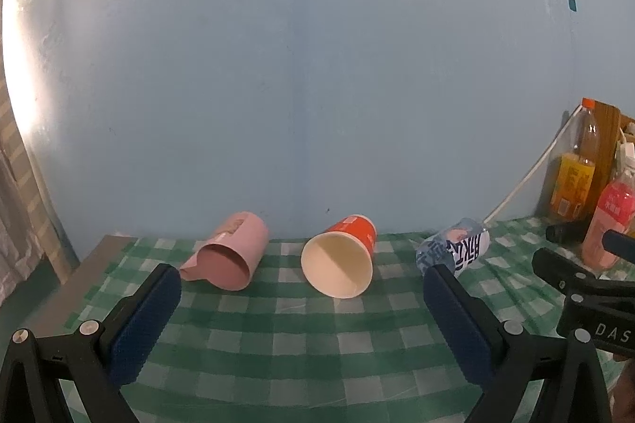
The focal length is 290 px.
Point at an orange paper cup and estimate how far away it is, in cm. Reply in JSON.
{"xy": [342, 261], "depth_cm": 35.1}
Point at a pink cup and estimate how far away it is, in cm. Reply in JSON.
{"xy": [229, 257], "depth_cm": 35.0}
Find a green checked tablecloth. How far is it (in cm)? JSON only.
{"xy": [292, 339], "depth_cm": 27.8}
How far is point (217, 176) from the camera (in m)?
0.427
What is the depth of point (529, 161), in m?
0.434
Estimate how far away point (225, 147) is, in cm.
41.0
